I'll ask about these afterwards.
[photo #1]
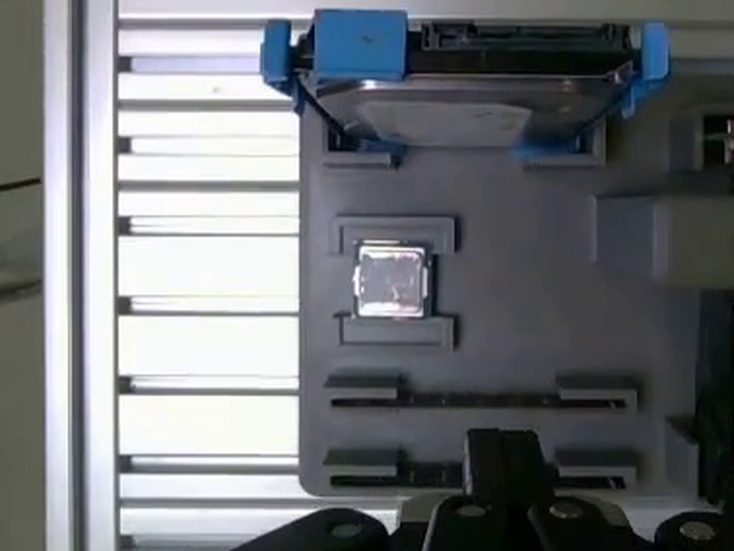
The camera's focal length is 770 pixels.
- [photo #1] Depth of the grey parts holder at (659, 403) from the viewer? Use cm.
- 36.3cm
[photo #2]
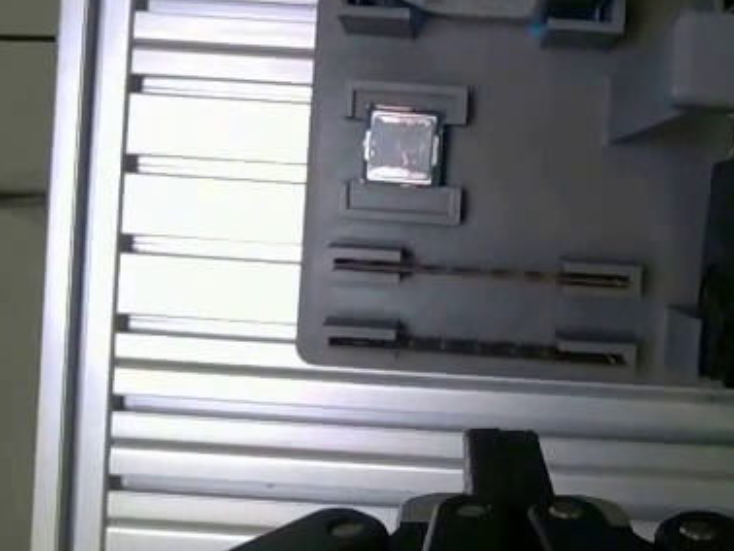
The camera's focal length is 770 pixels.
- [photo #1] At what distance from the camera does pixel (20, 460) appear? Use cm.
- 124.9cm
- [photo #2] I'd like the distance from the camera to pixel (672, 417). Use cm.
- 36.9cm
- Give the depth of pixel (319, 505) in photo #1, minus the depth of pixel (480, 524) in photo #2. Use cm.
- 28.0cm
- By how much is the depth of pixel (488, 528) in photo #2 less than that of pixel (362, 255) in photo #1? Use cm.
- 25.3cm
